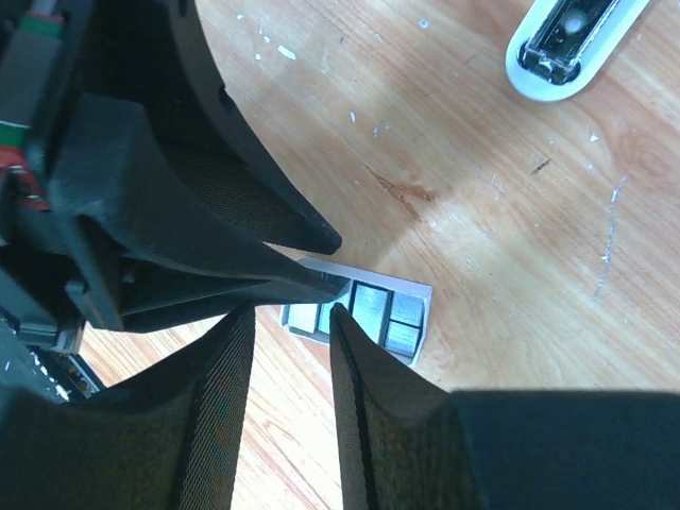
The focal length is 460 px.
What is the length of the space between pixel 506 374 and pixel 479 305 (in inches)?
1.13

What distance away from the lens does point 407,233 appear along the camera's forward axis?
0.180 meters

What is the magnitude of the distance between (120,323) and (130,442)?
0.334 ft

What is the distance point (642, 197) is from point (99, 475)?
0.546 ft

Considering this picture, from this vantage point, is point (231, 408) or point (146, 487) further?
point (231, 408)

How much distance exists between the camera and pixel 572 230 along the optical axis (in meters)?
0.160

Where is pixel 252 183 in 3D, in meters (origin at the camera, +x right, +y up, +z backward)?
(-0.027, 0.022, -0.141)

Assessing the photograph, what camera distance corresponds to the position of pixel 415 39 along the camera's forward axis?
164 mm

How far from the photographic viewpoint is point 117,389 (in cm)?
7.5

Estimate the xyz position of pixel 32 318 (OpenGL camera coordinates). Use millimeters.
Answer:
(-87, -18, -123)

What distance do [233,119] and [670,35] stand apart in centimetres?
13.2

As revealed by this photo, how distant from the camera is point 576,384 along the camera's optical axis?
0.170 m

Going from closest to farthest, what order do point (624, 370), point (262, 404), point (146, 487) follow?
1. point (146, 487)
2. point (624, 370)
3. point (262, 404)

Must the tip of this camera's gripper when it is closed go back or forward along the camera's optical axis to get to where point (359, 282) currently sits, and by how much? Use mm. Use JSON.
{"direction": "forward", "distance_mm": 33}

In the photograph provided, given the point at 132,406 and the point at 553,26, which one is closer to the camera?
the point at 132,406

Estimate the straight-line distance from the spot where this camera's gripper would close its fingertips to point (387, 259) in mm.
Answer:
53

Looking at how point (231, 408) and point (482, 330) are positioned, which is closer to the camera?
point (231, 408)

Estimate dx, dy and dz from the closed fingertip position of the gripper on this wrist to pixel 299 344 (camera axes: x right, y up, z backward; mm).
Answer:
(-3, -22, -59)

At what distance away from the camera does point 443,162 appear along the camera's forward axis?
6.69 inches

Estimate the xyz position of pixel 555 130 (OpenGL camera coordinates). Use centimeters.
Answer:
(7.1, 4.1, -15.6)

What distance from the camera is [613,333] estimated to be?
0.534ft

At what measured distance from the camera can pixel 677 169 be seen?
0.147 m

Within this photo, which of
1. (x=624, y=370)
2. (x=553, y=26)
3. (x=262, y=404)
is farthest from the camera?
(x=262, y=404)

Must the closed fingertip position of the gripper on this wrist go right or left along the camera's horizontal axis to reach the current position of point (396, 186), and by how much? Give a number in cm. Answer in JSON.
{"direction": "right", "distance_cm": 3.8}

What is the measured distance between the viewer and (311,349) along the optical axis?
0.205 meters

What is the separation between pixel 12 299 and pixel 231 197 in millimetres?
68
